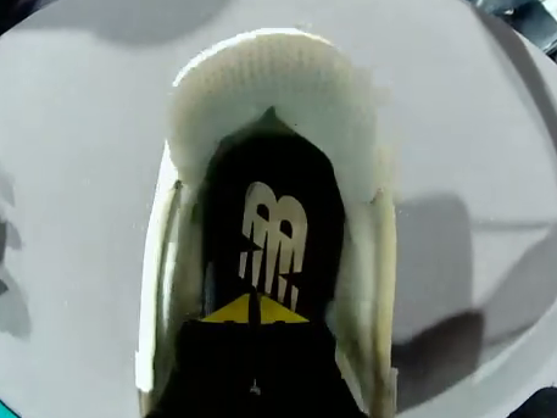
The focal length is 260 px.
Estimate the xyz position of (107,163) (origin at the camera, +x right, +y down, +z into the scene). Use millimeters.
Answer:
(-120, -31, 151)

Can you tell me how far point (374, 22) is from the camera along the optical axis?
0.166m

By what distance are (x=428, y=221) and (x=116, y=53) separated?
0.277 metres

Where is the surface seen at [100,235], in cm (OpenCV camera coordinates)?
(-12.4, 2.0, 14.9)

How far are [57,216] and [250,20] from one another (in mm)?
216

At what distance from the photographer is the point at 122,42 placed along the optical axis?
0.509 feet

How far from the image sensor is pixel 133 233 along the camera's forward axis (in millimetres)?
150

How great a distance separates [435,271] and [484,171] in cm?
9.6

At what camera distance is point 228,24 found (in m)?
0.160

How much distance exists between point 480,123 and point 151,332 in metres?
0.264

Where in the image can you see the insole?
(272, 235)

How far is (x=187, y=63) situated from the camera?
15.7 cm

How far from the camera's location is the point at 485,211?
163mm

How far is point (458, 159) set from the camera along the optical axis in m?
0.163

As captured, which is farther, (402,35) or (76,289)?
(402,35)

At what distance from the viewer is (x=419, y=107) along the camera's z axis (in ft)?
0.536
